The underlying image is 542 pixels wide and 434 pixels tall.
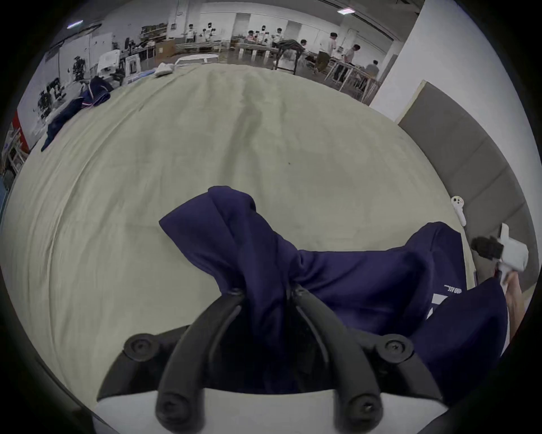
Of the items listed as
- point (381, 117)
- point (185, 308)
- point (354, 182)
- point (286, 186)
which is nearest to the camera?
point (185, 308)

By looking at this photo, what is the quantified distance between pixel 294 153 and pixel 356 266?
0.153 meters

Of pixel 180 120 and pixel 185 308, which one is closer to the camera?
pixel 185 308

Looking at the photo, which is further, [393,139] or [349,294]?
[393,139]

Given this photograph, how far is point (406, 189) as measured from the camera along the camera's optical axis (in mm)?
250

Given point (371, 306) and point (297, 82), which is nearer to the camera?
point (371, 306)

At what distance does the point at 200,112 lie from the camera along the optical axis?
0.204 meters

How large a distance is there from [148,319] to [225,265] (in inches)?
3.03

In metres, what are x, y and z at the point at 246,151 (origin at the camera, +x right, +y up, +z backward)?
(-0.030, 0.077, -0.177)

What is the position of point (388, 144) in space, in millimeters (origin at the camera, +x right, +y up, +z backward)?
(332, 206, -346)

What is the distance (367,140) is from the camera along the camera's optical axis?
11.86 inches

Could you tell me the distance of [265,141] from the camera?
19.5cm

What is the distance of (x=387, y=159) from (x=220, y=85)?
423mm

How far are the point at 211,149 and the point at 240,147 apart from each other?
36 mm

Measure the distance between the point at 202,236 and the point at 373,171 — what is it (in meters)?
0.276

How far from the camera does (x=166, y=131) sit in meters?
0.168

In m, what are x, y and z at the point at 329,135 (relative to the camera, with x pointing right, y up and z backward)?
(0.104, 0.147, -0.251)

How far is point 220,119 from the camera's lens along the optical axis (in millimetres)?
202

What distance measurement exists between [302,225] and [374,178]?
0.174m

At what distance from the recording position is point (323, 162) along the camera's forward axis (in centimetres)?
20.3

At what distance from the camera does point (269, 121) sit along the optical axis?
226 mm

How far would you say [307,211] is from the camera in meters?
0.156

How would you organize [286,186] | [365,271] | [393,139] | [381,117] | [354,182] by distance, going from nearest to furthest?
[365,271], [286,186], [354,182], [393,139], [381,117]
